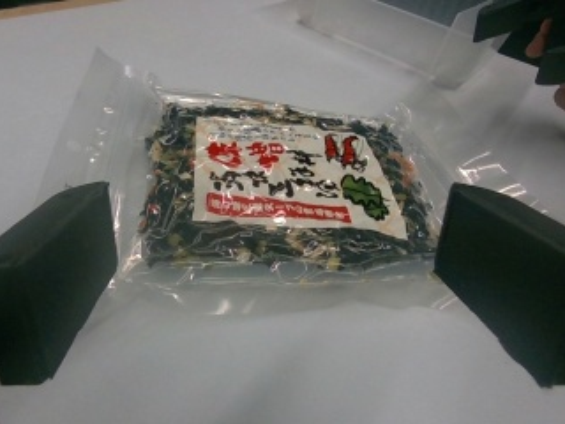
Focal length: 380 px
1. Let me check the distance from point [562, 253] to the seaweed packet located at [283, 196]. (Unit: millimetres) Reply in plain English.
Straight-line distance, point [562, 253] to the seaweed packet located at [283, 196]: 149 mm.
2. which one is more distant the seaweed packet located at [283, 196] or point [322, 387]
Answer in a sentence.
Of the two, the seaweed packet located at [283, 196] and point [322, 387], the farther is the seaweed packet located at [283, 196].
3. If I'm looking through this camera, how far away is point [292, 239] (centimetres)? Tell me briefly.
The depth of point [292, 239] is 19.2 cm.
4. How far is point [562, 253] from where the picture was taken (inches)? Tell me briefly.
Point [562, 253] lies at roughly 2.7 in from the camera.
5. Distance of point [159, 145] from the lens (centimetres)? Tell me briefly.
Point [159, 145] sits 22.6 cm from the camera.
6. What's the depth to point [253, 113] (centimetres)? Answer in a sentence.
Seen from the camera, point [253, 113] lies at a depth of 26.7 cm.
